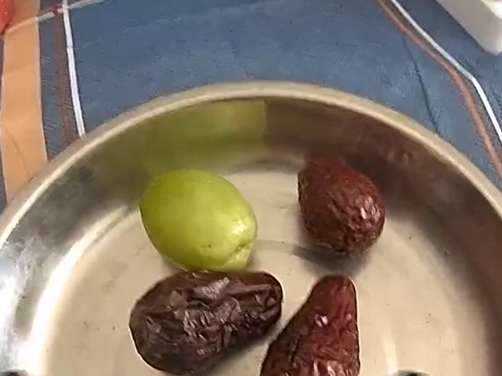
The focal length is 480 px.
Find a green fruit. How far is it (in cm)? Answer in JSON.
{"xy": [196, 216], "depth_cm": 17.2}
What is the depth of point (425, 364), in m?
0.167
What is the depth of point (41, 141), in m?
0.224
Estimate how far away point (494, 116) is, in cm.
20.0
